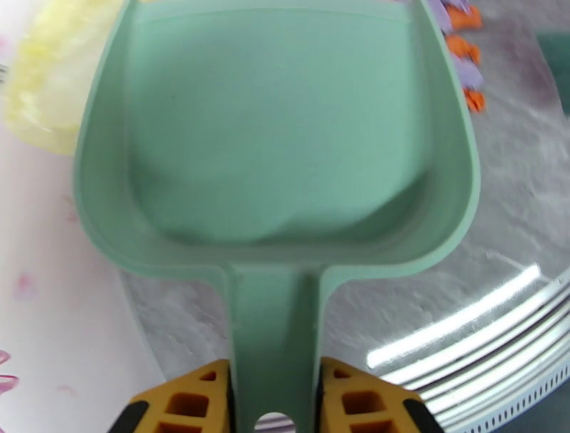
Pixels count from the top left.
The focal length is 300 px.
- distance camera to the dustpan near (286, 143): 11.1 cm
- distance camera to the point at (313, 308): 7.4 cm
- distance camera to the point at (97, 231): 8.0 cm
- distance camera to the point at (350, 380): 7.3 cm
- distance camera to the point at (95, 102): 8.8 cm
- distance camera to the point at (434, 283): 29.9 cm
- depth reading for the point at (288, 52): 11.1 cm
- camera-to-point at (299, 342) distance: 7.4 cm
